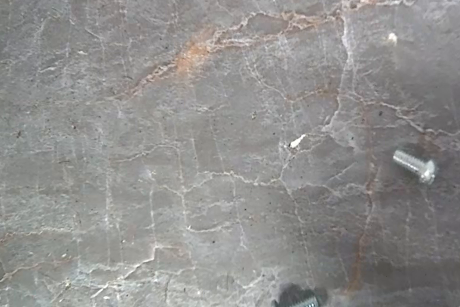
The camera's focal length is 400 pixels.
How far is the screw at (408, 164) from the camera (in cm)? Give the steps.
Real size ~ 1.3 cm
Edges: (394, 160), (435, 174)
Size in pixels = sqrt((435 - 394)**2 + (174 - 160)**2) = 43 px
Depth = focal length * real size / size in pixels = 400 * 1.3 / 43 = 12.1 cm
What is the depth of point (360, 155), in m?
0.140
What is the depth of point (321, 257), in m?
0.141
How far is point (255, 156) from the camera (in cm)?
15.1
